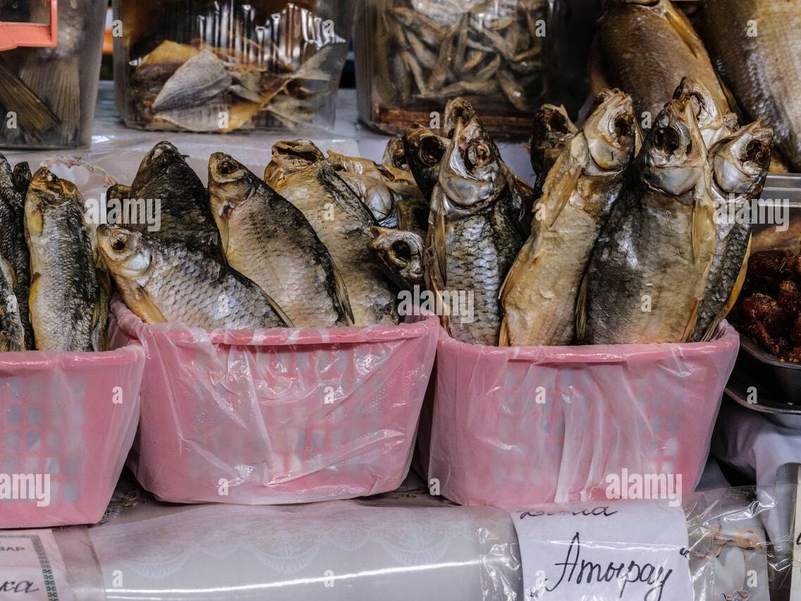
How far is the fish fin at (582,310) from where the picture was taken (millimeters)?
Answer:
About 1114 mm
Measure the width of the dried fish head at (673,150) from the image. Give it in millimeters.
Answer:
About 50 mm
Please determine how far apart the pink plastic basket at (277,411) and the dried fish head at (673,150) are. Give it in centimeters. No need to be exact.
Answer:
About 38 cm
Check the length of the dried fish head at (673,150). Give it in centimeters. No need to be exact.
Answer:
About 7 cm
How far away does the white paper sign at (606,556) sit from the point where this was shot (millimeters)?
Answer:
About 1057 mm
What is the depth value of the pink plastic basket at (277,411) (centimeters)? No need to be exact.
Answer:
About 107 cm
